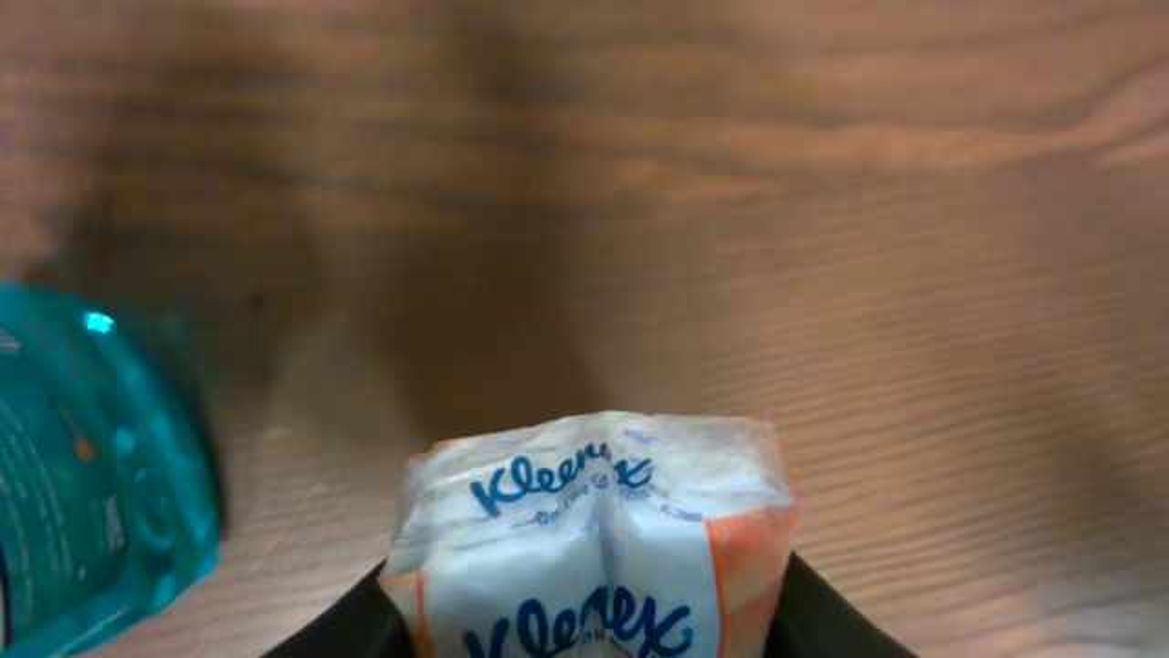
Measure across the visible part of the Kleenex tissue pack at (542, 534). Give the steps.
Real size ≈ 4.4 cm
Edge pixels: (397, 534), (788, 534)
Size in pixels = 788 − 397 = 391 px
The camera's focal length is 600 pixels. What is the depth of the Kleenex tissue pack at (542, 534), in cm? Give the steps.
Depth = focal length × real size / size in pixels = 600 × 4.4 / 391 = 6.8 cm
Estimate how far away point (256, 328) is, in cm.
15.6
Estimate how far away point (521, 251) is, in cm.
17.4
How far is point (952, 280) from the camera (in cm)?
20.7
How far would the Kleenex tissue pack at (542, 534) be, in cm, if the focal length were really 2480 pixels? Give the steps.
Depth = focal length × real size / size in pixels = 2480 × 4.4 / 391 = 27.9 cm
